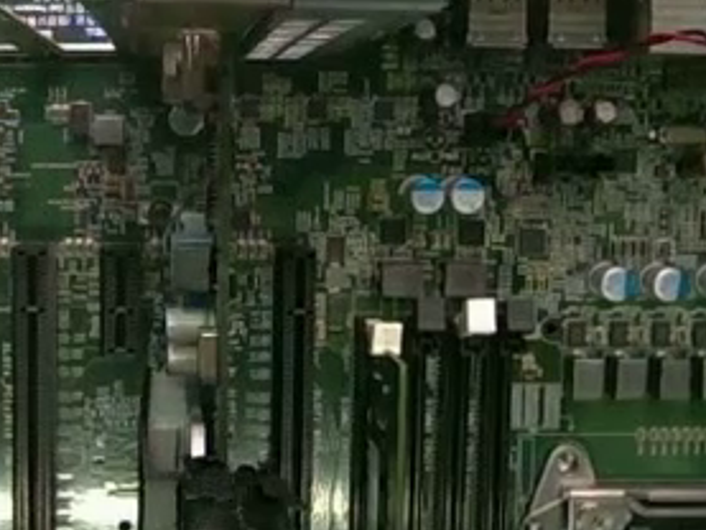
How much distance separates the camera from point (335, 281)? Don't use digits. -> twenty-four centimetres
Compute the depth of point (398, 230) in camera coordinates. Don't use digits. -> twenty-four centimetres
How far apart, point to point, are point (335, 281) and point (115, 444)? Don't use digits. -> seven centimetres
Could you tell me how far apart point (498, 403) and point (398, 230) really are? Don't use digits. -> five centimetres
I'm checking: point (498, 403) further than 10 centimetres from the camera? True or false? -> true
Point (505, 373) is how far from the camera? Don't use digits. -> twenty-five centimetres
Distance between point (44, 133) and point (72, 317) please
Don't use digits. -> four centimetres
